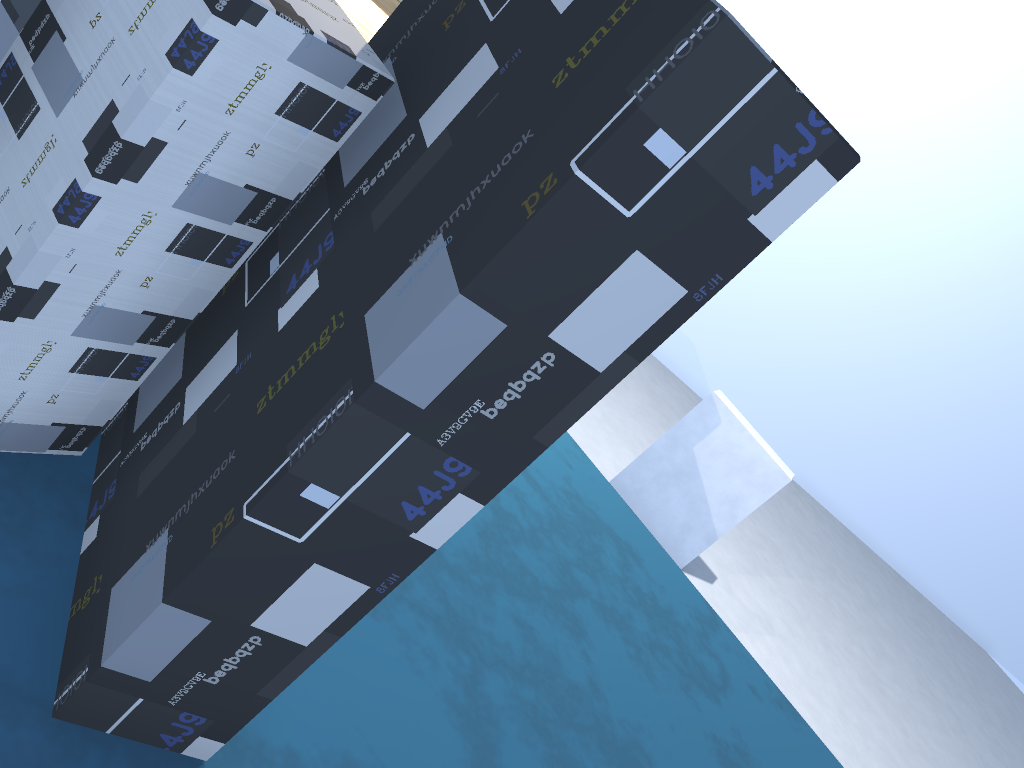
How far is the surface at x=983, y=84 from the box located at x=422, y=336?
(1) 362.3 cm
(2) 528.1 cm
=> 1
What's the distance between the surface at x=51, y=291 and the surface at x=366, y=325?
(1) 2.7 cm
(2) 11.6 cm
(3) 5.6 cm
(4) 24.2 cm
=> 2
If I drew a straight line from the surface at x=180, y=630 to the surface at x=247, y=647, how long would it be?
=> 2.1 cm
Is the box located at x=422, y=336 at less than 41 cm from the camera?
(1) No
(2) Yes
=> 2
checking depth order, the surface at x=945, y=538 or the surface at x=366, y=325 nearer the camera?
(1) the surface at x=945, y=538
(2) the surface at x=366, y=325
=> 2
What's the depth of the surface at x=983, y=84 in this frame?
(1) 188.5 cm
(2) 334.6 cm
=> 2
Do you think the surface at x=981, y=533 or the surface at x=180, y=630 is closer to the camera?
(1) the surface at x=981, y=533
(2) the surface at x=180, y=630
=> 2
